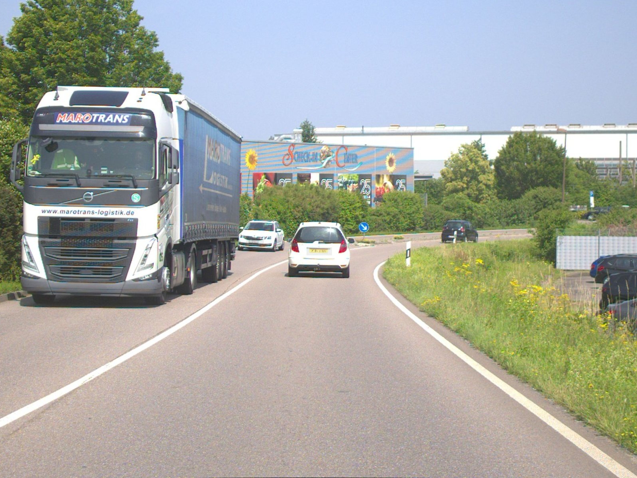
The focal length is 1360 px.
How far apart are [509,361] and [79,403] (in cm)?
541

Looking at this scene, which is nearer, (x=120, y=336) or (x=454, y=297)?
(x=120, y=336)

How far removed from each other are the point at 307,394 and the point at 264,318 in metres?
9.52

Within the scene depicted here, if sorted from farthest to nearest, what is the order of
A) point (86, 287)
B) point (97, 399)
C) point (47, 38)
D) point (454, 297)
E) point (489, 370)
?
point (47, 38) → point (454, 297) → point (86, 287) → point (489, 370) → point (97, 399)

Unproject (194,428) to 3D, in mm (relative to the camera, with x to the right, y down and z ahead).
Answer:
(-908, 1371, 9961)

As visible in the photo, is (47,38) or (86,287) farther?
(47,38)

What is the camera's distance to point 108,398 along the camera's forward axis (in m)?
11.5

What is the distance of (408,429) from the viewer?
1023cm

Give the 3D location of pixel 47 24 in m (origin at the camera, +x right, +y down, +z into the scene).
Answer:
(-9.32, -7.34, 46.93)

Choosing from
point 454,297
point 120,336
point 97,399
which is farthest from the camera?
point 454,297

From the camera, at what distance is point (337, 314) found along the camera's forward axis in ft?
74.2

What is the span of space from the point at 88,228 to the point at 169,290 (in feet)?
5.86

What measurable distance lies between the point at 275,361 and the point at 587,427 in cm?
531

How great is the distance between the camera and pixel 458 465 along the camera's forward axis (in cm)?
861

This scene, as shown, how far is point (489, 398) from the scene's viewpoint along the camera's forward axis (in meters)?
11.9

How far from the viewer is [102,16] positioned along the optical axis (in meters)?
46.1

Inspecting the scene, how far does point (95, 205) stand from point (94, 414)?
44.1 feet

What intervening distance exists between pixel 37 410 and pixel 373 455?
11.0ft

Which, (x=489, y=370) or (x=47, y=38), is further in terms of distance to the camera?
(x=47, y=38)

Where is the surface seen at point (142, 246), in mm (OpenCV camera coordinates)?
(-3088, 136, 23954)

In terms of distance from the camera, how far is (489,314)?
2033cm

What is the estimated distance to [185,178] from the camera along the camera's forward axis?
24.4 meters

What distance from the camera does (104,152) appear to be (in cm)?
2601
